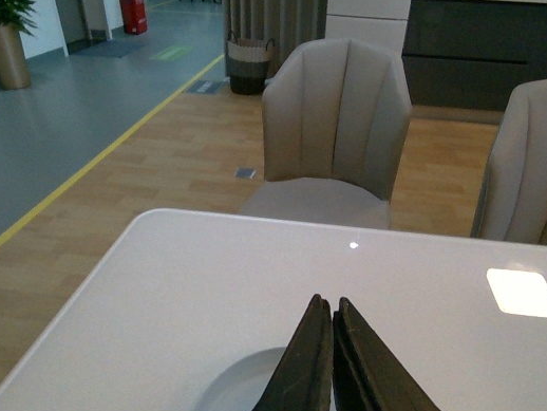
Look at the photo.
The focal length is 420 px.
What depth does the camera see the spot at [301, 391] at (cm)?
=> Approx. 6.8 centimeters.
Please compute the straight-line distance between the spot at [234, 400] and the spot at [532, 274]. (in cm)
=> Approx. 47.8 centimeters.
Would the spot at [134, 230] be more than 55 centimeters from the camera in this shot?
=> Yes.
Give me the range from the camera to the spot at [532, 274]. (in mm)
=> Approx. 611 millimeters.
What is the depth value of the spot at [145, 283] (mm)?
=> Approx. 611 millimeters.
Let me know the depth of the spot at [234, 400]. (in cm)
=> Approx. 42.8 centimeters.
